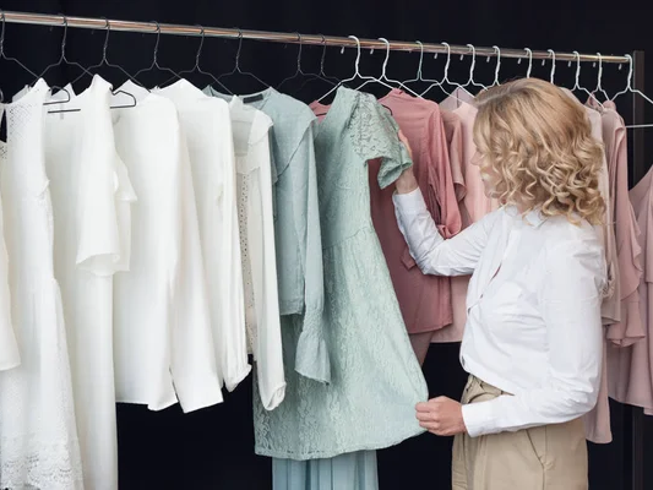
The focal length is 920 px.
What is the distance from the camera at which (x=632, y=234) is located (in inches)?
115

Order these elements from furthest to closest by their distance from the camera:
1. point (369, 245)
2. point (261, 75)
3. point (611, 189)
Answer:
1. point (261, 75)
2. point (611, 189)
3. point (369, 245)

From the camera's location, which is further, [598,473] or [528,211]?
[598,473]

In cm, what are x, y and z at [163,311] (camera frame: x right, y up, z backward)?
(-39, -16, -222)

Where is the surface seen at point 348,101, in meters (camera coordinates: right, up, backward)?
(0.06, 0.39, -2.48)

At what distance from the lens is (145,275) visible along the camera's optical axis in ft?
7.41

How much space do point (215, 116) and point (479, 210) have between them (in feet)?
2.96

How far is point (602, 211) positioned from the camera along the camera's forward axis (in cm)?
218

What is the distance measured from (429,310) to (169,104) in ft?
3.31

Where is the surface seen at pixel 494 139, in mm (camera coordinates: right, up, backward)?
(391, 247, -2149)

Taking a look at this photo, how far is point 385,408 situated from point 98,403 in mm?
758

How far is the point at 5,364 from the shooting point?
2053 mm

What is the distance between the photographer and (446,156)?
271 cm

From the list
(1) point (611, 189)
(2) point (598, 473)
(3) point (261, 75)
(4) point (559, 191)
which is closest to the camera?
(4) point (559, 191)

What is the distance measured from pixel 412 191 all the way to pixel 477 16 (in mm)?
1542

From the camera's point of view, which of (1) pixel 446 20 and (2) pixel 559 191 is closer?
(2) pixel 559 191

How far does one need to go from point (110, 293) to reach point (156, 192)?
10.5 inches

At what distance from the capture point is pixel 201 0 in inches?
134

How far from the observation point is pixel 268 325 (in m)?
2.37

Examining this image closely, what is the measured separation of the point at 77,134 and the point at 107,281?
1.21 ft

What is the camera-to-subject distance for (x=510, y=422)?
217cm

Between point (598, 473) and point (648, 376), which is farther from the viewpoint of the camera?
point (598, 473)

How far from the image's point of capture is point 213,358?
230 centimetres
